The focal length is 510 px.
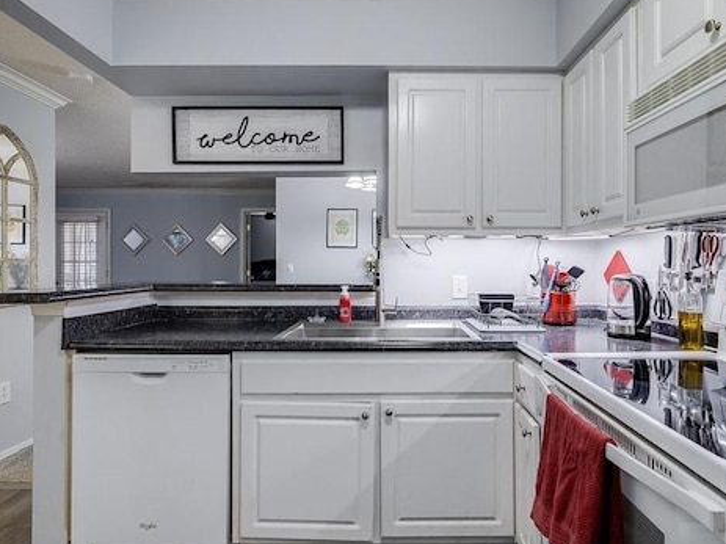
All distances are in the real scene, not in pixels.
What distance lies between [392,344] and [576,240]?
1.26 m

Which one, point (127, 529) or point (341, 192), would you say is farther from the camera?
point (341, 192)

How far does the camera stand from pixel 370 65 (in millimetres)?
2323

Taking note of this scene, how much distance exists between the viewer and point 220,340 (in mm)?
1997

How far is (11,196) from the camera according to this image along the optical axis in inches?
139

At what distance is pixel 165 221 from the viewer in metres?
4.66

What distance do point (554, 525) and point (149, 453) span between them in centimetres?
150

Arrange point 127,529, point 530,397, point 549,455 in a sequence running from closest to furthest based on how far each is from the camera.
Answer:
point 549,455 < point 530,397 < point 127,529

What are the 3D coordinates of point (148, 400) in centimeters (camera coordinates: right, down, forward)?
(-81, 49, 200)

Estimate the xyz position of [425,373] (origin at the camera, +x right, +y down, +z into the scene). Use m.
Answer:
(0.24, 0.39, 1.94)

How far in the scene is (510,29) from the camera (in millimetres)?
2285

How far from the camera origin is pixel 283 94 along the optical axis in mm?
2705

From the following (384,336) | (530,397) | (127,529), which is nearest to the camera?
(530,397)

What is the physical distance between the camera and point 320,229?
8.97 feet

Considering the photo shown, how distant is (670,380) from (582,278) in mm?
1406

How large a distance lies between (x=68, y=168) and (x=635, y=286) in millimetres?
6147

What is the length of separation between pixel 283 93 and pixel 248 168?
0.43 m

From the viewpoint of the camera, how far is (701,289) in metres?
1.71

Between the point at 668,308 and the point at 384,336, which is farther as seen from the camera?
the point at 384,336

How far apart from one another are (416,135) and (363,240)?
2.04 feet

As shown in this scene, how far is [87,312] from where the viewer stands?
7.08ft

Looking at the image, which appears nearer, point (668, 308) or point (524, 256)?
point (668, 308)

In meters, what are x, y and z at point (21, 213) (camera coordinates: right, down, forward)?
(-2.29, -0.39, 3.62)
